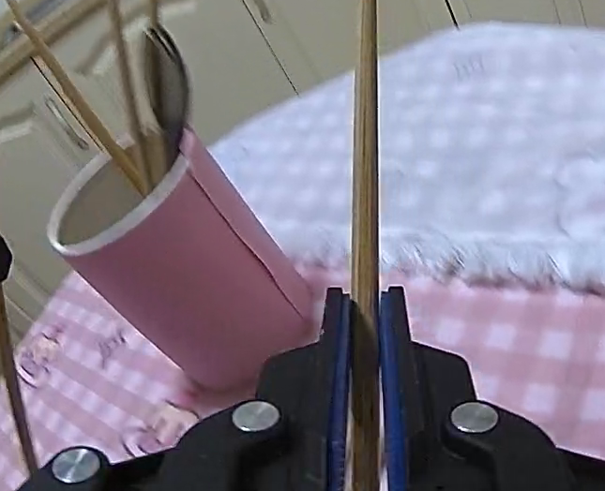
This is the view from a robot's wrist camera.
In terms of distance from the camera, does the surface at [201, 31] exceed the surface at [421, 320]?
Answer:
yes
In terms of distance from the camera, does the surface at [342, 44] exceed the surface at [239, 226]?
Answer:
yes
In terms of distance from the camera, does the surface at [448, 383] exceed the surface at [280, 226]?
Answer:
no
